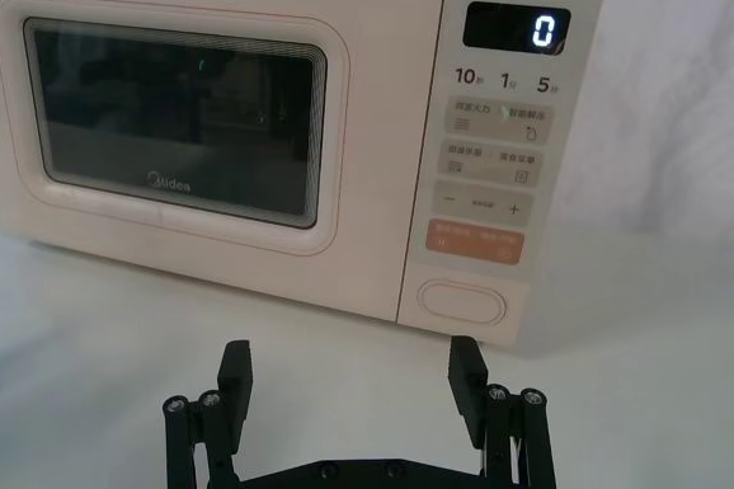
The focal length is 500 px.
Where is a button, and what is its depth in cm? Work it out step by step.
Pixel: (484, 203)
Endpoints: (433, 194), (530, 212)
Apparent size = √((530 - 433)² + (212 - 194)²) = 99 px
True size ≈ 5.9 cm
Distance from the camera = focal length × true size / apparent size = 500 × 5.9 / 99 = 29.8 cm
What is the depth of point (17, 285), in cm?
38.7
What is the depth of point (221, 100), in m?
0.336
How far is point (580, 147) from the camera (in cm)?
61.0
